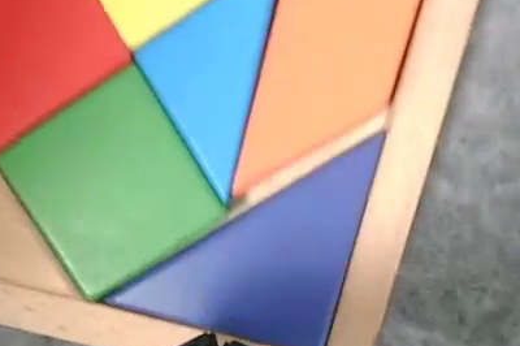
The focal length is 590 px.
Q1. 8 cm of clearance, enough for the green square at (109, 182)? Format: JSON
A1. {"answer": true}

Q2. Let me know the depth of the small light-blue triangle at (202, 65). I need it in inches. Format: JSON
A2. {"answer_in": 4.8}

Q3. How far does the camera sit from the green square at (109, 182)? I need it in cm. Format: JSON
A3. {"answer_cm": 13.0}

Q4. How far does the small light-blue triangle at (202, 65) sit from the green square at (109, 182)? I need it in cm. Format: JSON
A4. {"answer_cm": 3.2}

